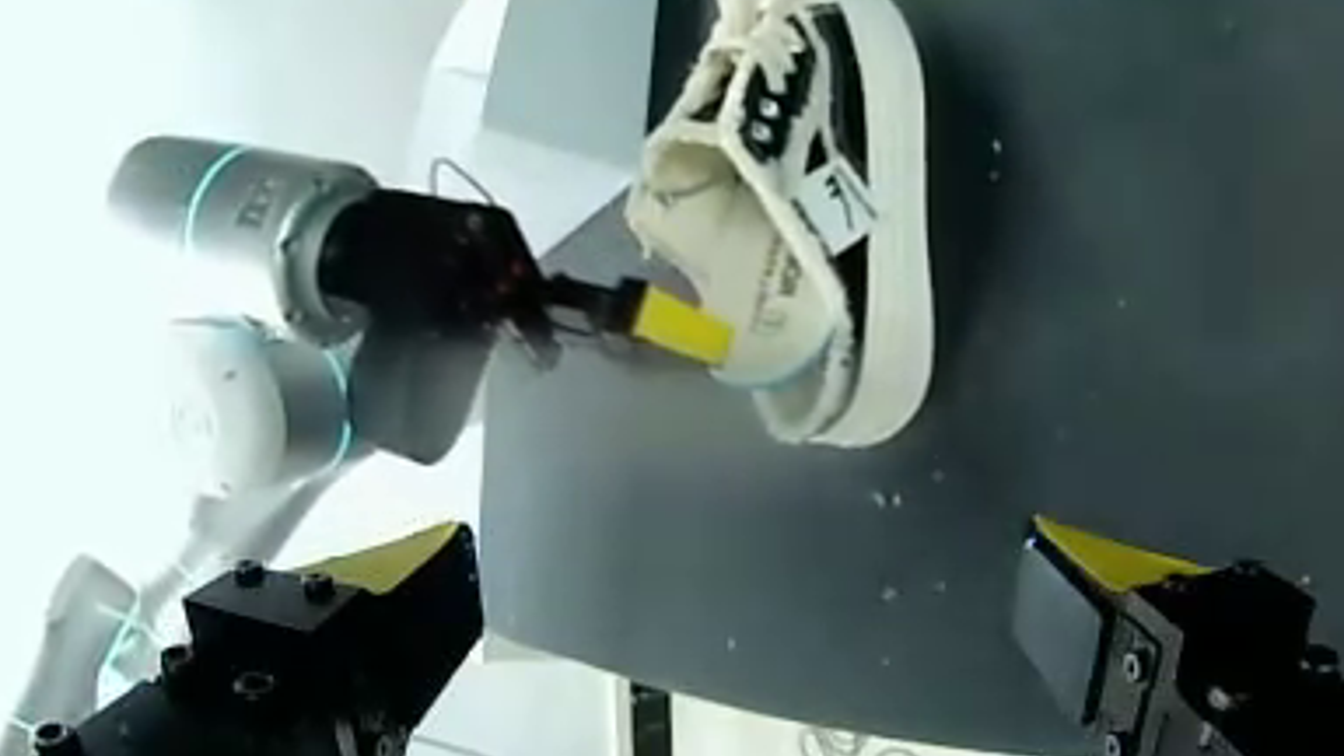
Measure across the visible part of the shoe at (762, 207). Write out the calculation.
True span ≈ 13.7 cm
Endpoints: (627, 213), (921, 200)
Span in pixels = √((921 - 627)² + (213 - 200)²) = 294 px
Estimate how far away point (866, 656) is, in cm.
30.0
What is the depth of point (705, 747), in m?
1.542
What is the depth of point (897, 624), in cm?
29.1
